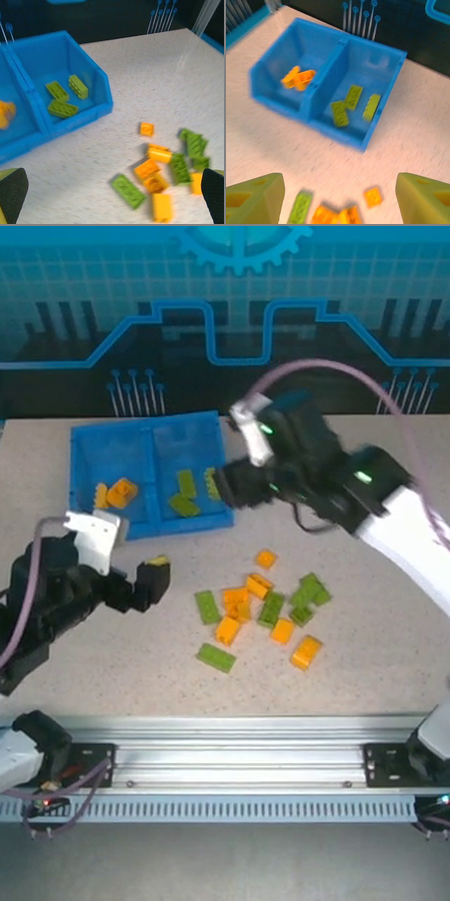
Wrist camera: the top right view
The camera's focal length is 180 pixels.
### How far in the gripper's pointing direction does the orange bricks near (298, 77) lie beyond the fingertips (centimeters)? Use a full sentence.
Along the gripper's pointing direction, the orange bricks near (298, 77) lies ahead of the fingertips by 40.8 centimetres.

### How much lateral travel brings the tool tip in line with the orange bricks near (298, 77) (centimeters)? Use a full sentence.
The left-right offset of the orange bricks near (298, 77) with respect to the end effector is 10.6 centimetres to the left.

